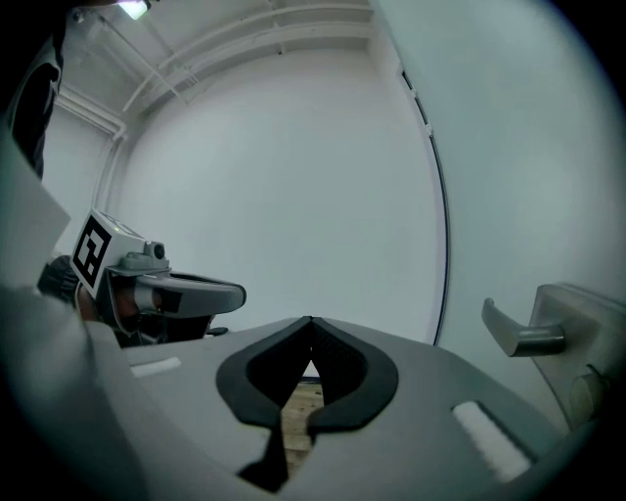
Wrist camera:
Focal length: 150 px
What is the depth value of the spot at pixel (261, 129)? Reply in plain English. Somewhere near 86.6 centimeters.
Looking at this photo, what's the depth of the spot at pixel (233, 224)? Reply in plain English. Approximately 86.3 centimeters.
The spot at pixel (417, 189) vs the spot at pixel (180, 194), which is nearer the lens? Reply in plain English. The spot at pixel (417, 189) is the nearer one.
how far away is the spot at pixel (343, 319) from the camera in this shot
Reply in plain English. Around 77.7 centimeters.
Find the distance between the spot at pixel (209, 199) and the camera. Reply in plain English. 88.5 centimeters from the camera.
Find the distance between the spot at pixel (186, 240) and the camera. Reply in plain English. Depth: 89.7 centimeters.
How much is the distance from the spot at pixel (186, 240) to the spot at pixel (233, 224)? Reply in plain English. It's about 44.7 centimeters.
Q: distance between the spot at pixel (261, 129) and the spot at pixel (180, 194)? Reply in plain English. Close to 81.9 centimeters.
